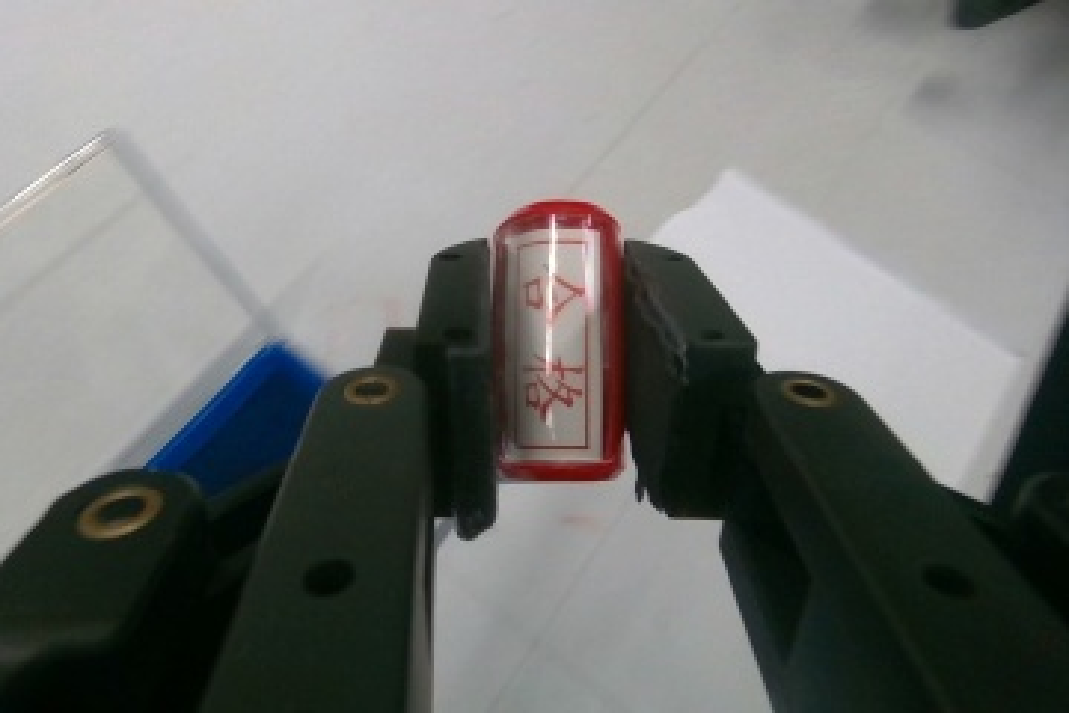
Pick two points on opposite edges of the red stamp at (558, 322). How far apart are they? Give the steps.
Real size: about 4.6 cm
Edge pixels: (558, 203), (558, 479)
Size in pixels = 479 - 203 = 276 px
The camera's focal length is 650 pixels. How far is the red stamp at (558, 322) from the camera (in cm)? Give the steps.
Depth = focal length * real size / size in pixels = 650 * 4.6 / 276 = 10.8 cm
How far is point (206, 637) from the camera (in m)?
0.064
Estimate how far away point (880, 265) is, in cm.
27.7
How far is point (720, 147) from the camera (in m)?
0.296
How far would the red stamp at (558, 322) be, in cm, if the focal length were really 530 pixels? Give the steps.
Depth = focal length * real size / size in pixels = 530 * 4.6 / 276 = 8.8 cm
